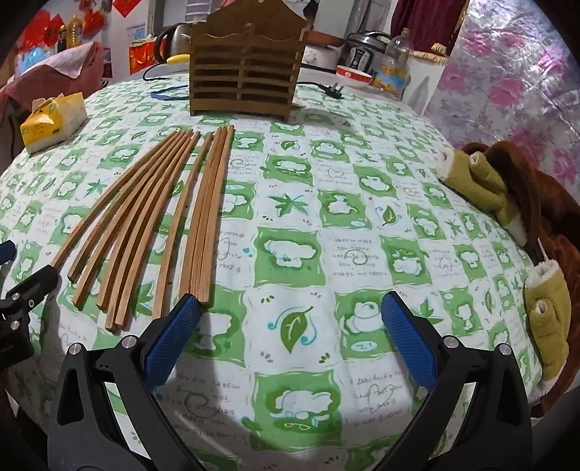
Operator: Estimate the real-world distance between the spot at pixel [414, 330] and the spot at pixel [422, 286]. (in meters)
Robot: Roughly 0.083 m.
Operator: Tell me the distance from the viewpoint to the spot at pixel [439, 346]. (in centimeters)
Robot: Roughly 6.2 cm.
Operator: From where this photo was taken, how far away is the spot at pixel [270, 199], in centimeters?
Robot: Roughly 17.3 cm.
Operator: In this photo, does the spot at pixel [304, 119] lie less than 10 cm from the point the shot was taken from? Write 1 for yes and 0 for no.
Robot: 0
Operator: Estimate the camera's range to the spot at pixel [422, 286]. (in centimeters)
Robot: Roughly 14.3 cm.
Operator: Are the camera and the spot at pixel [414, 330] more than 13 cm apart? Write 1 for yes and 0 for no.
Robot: 0
